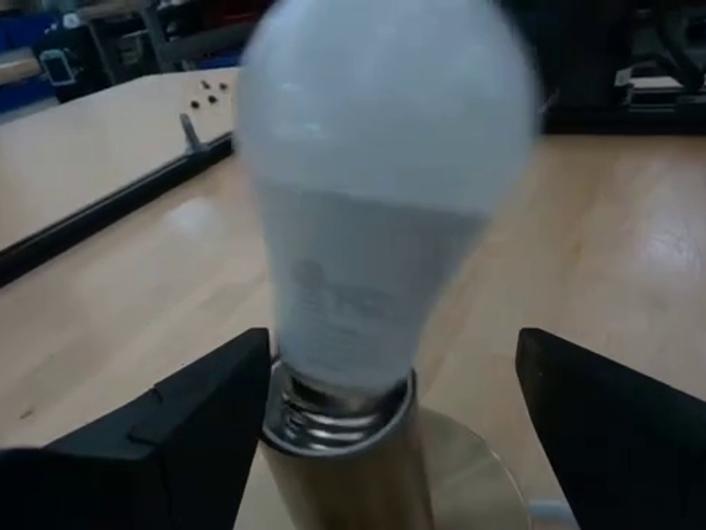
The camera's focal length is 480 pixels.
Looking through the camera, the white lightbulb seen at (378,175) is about 76 mm away.
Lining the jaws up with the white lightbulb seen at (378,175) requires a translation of 6 mm to the left and 43 mm up.
